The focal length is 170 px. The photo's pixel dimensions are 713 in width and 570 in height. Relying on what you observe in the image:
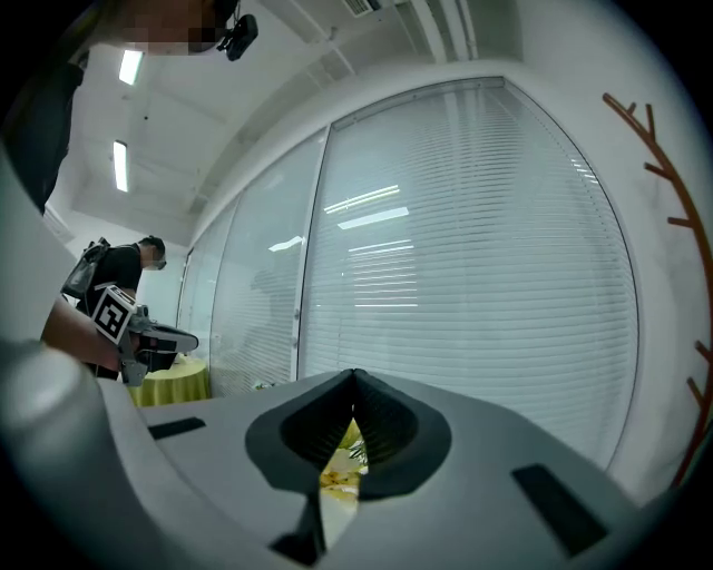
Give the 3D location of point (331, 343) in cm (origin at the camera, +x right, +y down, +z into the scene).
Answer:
(-7.6, 17.2, 47.8)

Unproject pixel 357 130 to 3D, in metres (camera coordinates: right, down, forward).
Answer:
(-0.001, -0.694, 0.598)

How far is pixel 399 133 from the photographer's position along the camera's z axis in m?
0.479

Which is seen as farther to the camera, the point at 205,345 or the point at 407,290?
the point at 205,345

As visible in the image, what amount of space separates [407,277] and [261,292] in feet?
2.142

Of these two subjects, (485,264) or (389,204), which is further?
(389,204)

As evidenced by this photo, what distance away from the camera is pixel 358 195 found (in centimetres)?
52.1

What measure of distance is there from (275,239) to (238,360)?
0.663m

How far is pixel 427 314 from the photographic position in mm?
357

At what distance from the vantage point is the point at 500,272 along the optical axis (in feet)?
0.949

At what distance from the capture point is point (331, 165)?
24.82 inches

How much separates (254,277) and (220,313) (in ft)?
1.655

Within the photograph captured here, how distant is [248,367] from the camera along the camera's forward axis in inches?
27.21

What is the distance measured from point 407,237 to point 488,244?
0.633 feet

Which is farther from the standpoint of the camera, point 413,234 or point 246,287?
point 246,287

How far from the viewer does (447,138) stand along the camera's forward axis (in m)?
0.384

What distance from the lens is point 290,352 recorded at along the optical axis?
1.857 feet

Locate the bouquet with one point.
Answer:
(340, 473)
